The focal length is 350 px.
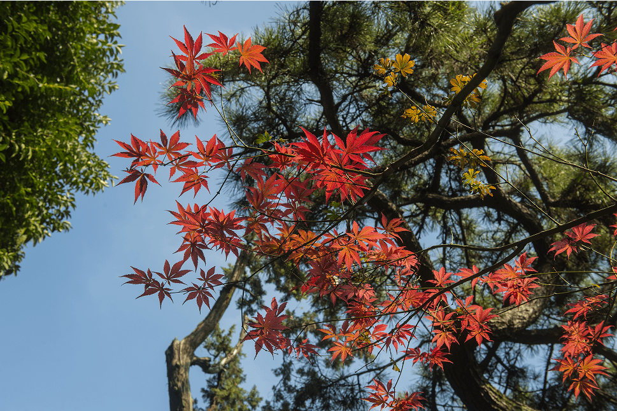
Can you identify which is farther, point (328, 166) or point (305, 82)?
point (305, 82)

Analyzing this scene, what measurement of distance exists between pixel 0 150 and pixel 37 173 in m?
0.46

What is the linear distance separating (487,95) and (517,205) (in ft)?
4.08

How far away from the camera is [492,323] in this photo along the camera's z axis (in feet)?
6.82

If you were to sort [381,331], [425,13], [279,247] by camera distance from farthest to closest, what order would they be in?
[425,13], [381,331], [279,247]

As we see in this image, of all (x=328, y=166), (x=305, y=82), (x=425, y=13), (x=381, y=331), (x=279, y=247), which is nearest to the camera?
(x=328, y=166)

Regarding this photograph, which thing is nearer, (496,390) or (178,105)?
(496,390)

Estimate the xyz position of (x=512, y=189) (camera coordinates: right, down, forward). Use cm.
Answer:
(191, -15, 326)

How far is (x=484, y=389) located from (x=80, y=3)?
4.26m

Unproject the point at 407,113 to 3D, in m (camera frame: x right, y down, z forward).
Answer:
(0.33, -0.31, 1.18)

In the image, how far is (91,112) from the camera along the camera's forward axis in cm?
330

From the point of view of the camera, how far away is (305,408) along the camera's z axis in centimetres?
274

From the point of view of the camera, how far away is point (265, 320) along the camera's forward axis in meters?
0.97

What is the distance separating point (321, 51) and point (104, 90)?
2337 millimetres

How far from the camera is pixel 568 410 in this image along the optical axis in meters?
2.41

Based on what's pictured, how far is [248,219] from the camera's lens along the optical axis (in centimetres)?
88

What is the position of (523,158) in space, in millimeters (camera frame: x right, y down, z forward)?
(1676, -370, 2719)

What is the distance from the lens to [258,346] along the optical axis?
0.94 metres

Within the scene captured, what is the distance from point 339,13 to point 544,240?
7.09ft

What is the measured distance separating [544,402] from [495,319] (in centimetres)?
105

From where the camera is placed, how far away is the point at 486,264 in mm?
3250

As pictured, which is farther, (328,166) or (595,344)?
(595,344)

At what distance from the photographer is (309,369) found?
13.8ft
